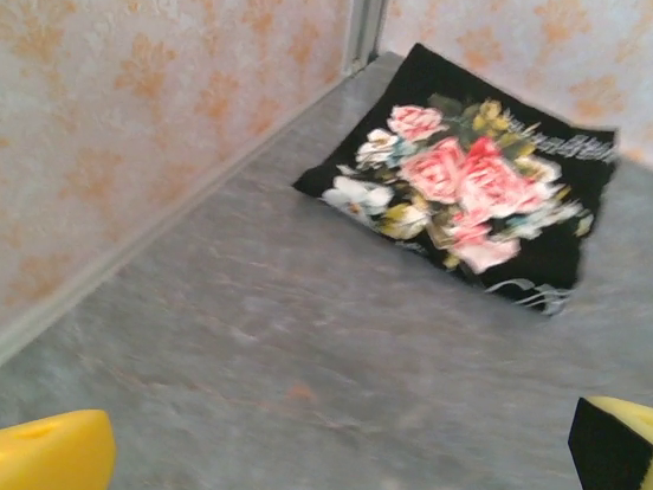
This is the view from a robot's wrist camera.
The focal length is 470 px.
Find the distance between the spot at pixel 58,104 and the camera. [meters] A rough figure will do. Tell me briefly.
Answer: In camera coordinates, the spot at pixel 58,104 has a depth of 0.31 meters.
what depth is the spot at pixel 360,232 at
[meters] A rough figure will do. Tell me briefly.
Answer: In this image, the depth of the spot at pixel 360,232 is roughly 0.40 meters.
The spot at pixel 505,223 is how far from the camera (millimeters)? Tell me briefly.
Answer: The spot at pixel 505,223 appears at a camera distance of 390 millimeters.
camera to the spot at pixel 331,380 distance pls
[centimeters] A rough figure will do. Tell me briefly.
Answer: The z-distance from the camera to the spot at pixel 331,380 is 32 centimeters.
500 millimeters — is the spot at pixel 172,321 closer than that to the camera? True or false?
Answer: true
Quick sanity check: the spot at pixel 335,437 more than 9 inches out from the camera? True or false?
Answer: true
